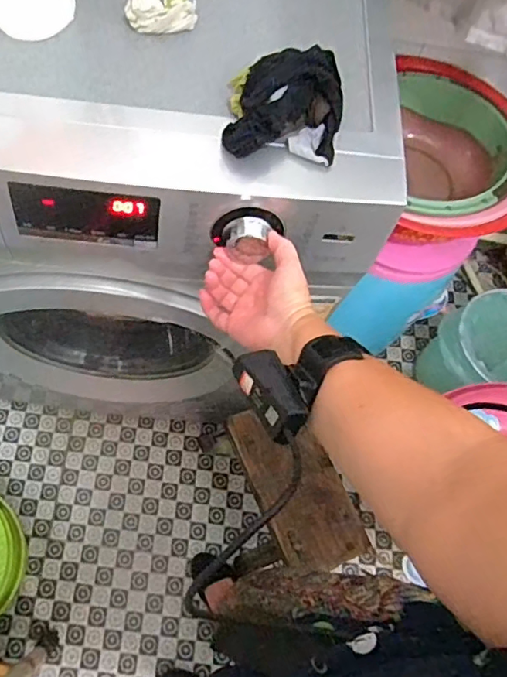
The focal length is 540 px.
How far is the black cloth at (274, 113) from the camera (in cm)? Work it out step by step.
Opposite edges: (222, 130), (339, 130)
Physical span ≈ 10.8 cm
Apparent span = 339 - 222 = 117 px
Distance from the camera = focal length · physical span / apparent span = 540 · 10.8 / 117 = 49.8 cm
